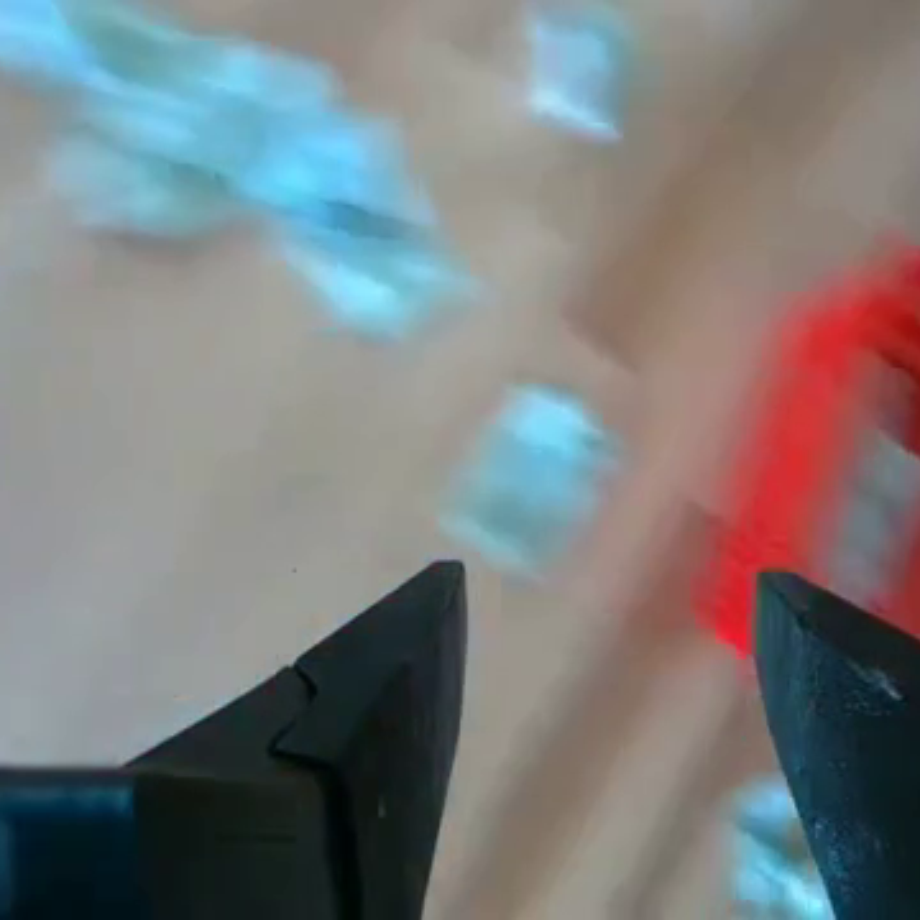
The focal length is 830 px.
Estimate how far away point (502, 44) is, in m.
0.262
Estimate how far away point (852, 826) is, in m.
0.086
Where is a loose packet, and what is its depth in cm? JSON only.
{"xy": [530, 474], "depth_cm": 27.4}
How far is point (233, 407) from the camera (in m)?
0.233
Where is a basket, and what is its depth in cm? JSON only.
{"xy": [913, 461], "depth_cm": 34.7}
